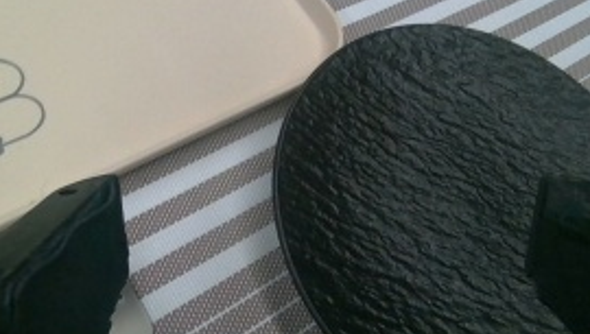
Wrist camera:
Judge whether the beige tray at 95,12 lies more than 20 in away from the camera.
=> no
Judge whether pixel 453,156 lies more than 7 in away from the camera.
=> yes
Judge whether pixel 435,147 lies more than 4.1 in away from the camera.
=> yes
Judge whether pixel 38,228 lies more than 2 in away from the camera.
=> yes
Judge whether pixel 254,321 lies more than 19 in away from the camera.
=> no
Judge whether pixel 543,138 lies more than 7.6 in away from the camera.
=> yes
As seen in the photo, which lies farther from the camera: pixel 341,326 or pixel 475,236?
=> pixel 475,236
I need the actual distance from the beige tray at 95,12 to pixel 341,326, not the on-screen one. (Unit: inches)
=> 8.0 in
